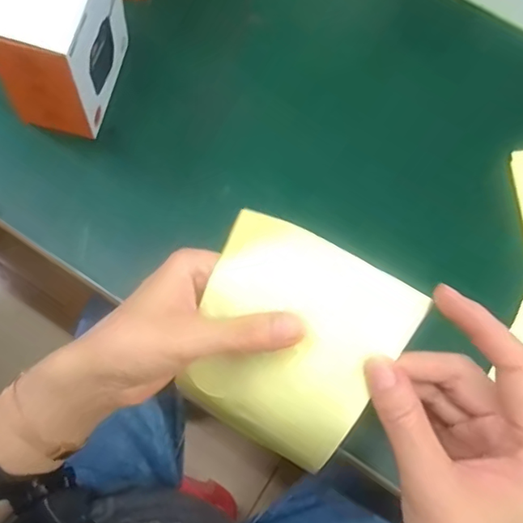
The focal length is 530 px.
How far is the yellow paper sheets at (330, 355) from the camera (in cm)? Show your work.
Endpoints: (221, 249), (401, 353)
Real span ≈ 11.8 cm
Apparent span = √((401 − 221)² + (353 − 249)²) = 208 px
Distance = focal length × real span / apparent span = 530 × 11.8 / 208 = 30.1 cm
